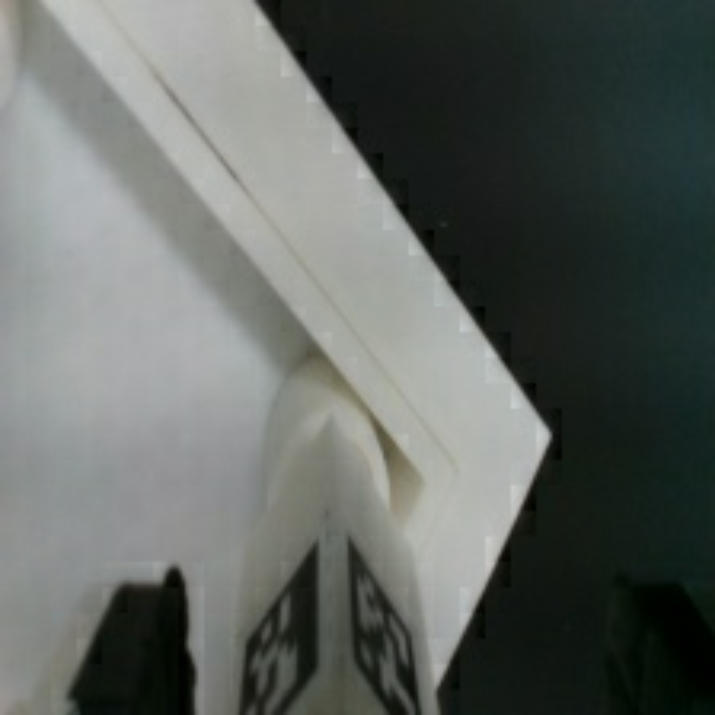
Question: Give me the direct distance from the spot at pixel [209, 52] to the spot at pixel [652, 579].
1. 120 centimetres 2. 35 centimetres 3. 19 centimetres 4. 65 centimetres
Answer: 3

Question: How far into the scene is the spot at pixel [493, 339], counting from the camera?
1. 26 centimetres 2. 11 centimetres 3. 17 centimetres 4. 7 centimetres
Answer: 3

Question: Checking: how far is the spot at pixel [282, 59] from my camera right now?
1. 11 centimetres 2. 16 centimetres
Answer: 1

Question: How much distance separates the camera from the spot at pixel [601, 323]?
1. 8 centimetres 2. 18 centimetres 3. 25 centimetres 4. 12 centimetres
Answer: 2

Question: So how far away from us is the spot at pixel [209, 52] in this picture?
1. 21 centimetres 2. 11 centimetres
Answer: 2

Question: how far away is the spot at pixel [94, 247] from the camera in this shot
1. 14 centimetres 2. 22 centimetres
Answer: 1

